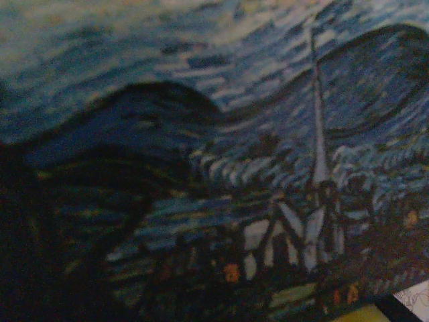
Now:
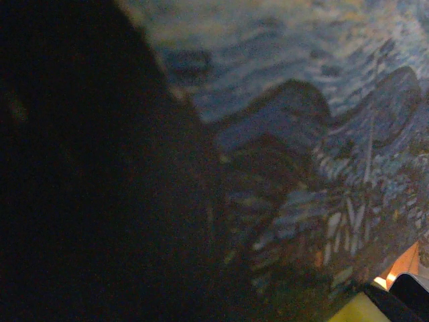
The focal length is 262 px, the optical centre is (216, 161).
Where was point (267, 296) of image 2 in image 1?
on the gripper
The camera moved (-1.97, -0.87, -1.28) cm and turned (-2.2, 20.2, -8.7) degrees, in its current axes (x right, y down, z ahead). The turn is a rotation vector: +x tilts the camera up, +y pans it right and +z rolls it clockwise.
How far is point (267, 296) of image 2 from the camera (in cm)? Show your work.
Match in image 1: it moves with the camera, so can't triangulate
Depth by eye ≈ 5.4 cm
